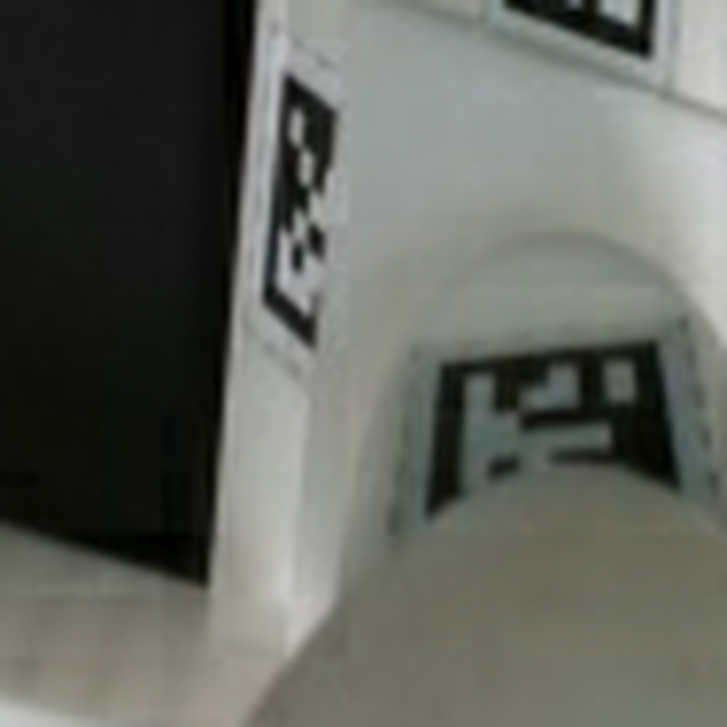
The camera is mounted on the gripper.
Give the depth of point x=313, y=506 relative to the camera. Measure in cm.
13.1 centimeters
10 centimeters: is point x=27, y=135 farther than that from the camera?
Yes
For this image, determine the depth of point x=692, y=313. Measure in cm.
11.0 centimeters
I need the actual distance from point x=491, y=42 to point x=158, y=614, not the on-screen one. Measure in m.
0.092 meters
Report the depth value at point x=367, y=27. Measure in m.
0.122 meters
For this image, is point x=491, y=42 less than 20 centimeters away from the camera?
Yes
